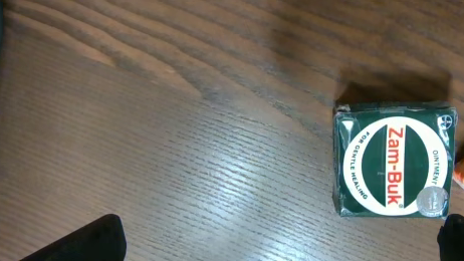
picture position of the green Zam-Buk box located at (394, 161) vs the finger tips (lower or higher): higher
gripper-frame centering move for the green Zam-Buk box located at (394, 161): 62 mm to the right, 25 mm down
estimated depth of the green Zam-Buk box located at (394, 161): 174 mm
